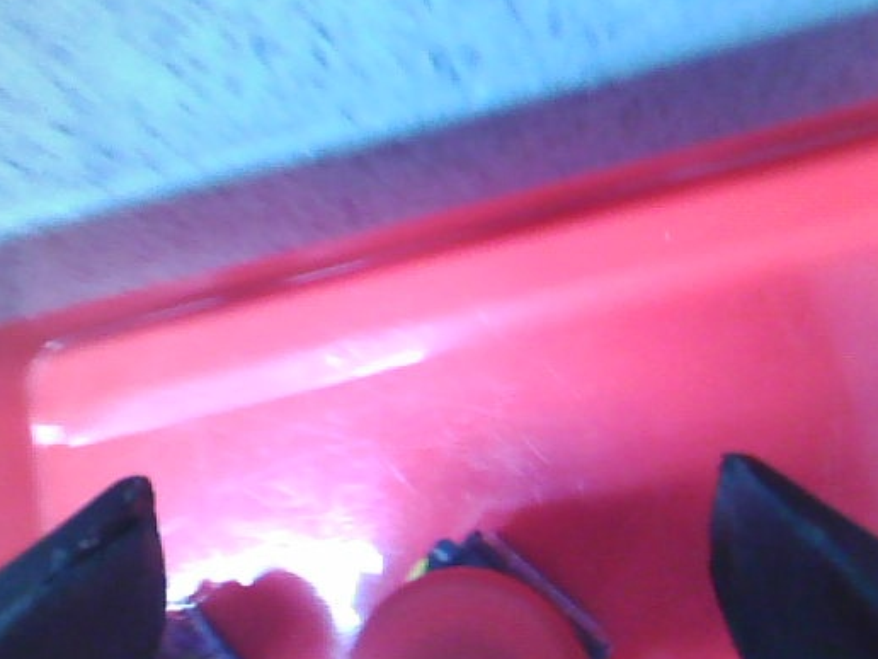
What's the gripper-frame vertical offset between the gripper's line and the red button? Report lengths in centimetres. Roughly is fine. Format: JSON Count up as positive. -> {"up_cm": -1}
For this frame, decide whether the end effector is aligned with the red tray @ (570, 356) to within 5 cm. Format: JSON -> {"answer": true}
Guess how far the red button is from the lens. Report lengths in centimetres. Roughly is fine. Format: JSON -> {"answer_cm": 11}
how far ahead along the gripper direction is the red tray
Report lengths in centimetres. Roughly is fine. Format: JSON -> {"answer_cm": 8}
